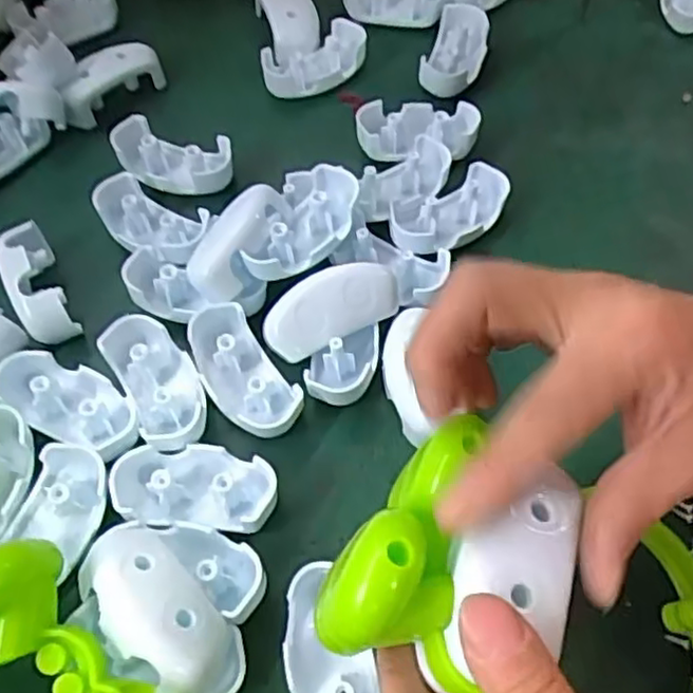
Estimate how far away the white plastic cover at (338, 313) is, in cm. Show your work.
Endpoints: (263, 339), (393, 274)
Real span ≈ 6.8 cm
Span in the image = √((393 - 263)² + (339 - 274)²) = 145 px
Focal length ≈ 730 px
Distance from the camera = focal length × real span / span in the image = 730 × 6.8 / 145 = 34.2 cm
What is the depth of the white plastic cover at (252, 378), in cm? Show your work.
Endpoints: (197, 312), (286, 432)
Real span ≈ 6.8 cm
Span in the image = √((286 - 197)² + (432 - 312)²) = 149 px
Distance from the camera = focal length × real span / span in the image = 730 × 6.8 / 149 = 33.3 cm
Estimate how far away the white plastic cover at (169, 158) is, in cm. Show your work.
Endpoints: (110, 142), (233, 173)
Real span ≈ 7.0 cm
Span in the image = √((233 - 110)² + (173 - 142)²) = 127 px
Distance from the camera = focal length × real span / span in the image = 730 × 7.0 / 127 = 40.2 cm
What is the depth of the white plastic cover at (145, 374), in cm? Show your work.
Endpoints: (126, 315), (189, 443)
Real span ≈ 6.5 cm
Span in the image = √((189 - 126)² + (443 - 315)²) = 143 px
Distance from the camera = focal length × real span / span in the image = 730 × 6.5 / 143 = 33.2 cm
